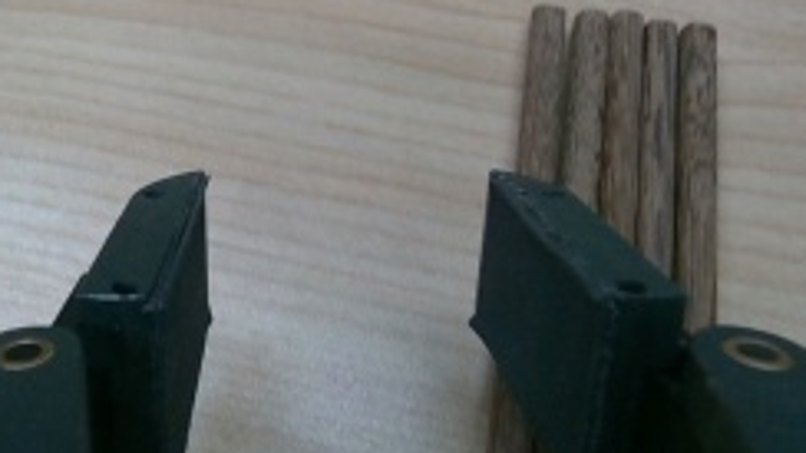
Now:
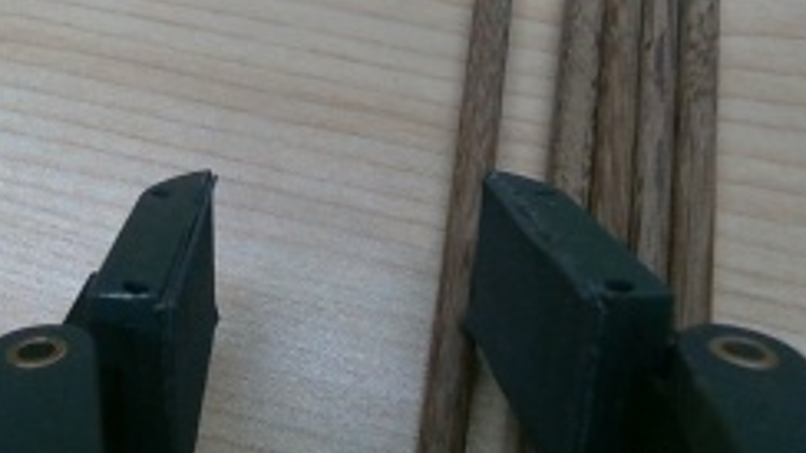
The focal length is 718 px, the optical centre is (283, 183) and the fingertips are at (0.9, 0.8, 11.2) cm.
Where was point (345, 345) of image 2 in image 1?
[362, 412]
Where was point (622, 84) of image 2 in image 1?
[623, 156]
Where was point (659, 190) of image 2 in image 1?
[661, 260]
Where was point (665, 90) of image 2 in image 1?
[664, 162]
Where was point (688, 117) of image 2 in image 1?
[688, 189]
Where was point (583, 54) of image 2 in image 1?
[586, 127]
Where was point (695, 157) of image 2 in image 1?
[695, 228]
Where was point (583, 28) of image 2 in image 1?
[586, 102]
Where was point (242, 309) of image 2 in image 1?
[261, 377]
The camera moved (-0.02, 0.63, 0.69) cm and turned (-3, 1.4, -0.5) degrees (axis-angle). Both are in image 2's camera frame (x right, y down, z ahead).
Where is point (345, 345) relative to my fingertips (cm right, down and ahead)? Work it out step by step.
In image 1: (362, 412)
Lens distortion: small
With the camera's turn undone = (362, 412) rotated by (3, -1.4, 0.5) degrees = (341, 371)
Parallax in y = 371 - 345 = 26 px
Pixels from centre = 371 - 183 = 188 px
Depth = (focal length * move down - pixels from centre * move ahead) / parallax = (718 * 0.63 - 188 * 0.69) / 26 = (452.34 - 129.72) / 26 = 322.62 / 26 = 12.4 cm
Right of the camera = (x - centre x) * depth / focal length = (345 - 283) * 12.4 / 718 = 1.1 cm
Down from the camera = (y - centre y) * depth / focal length = (345 - 183) * 12.4 / 718 = 2.8 cm
From the fingertips = (right, down, depth) - fingertips = (1.1, 2.8, 12.4) - (0.9, 0.8, 11.2) = (0.2, 2.0, 1.2) cm
Is that point where the fingertips would close? no
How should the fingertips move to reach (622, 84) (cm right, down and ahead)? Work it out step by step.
In image 1: (623, 156)
Lens distortion: small
With the camera's turn undone = (623, 156) rotated by (3, -1.4, 0.5) degrees = (603, 122)
Parallax in y = 122 - 84 = 38 px
Pixels from centre = 122 - 183 = -61 px
Depth = (focal length * move down - pixels from centre * move ahead) / parallax = (718 * 0.63 - (-61) * 0.69) / 38 = (452.34 - (-42.09)) / 38 = 494.43 / 38 = 13.0 cm
Right of the camera = (x - centre x) * depth / focal length = (622 - 283) * 13.0 / 718 = 6.1 cm
Down from the camera = (y - centre y) * depth / focal length = (84 - 183) * 13.0 / 718 = -1.8 cm
From the fingertips = (right, down, depth) - fingertips = (6.1, -1.8, 13.0) - (0.9, 0.8, 11.2) = (5.2, -2.6, 1.8) cm
Is that point where the fingertips would close? no
